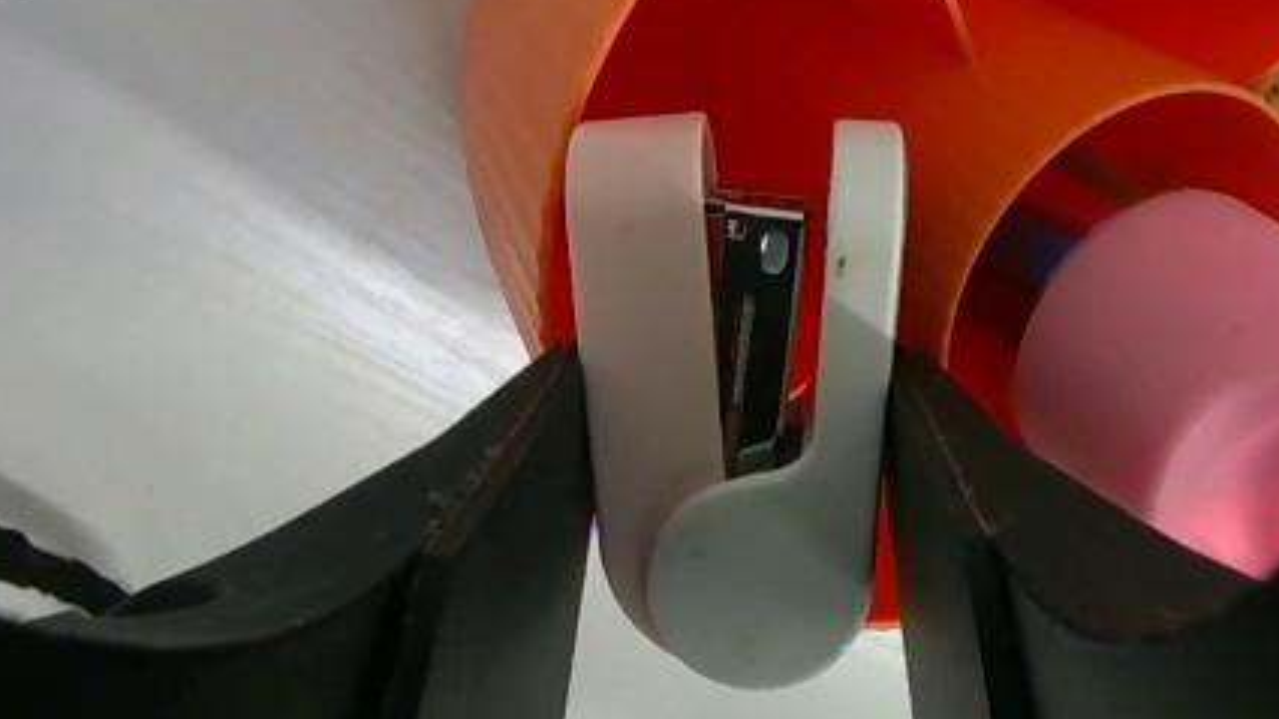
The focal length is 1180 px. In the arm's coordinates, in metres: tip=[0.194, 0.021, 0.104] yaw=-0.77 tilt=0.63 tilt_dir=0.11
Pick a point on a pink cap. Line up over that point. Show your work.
Pink cap: at (1217, 371)
Where the gripper would land: (737, 367)
Error right in the image ≈ 0.041 m
Error up in the image ≈ 0.009 m
Image right, in the arm's axes = (cos(yaw), sin(yaw)) = (cos(-0.77), sin(-0.77)) = (0.718, -0.696)
Image up, in the arm's axes = (-sin(yaw), cos(yaw)) = (0.696, 0.718)
Move = error right × image right + error up × image up = 0.041 × (0.718, -0.696) + 0.009 × (0.696, 0.718) = (0.036, -0.022) m
New position = tip + move = (0.194, 0.021) + (0.036, -0.022) = (0.230, -0.001) m
Length of the move = √(0.036² + (-0.022)²) = 0.042 m
Lined up already (within 0.02 m)? 0.042 ≥ 0.02, so no
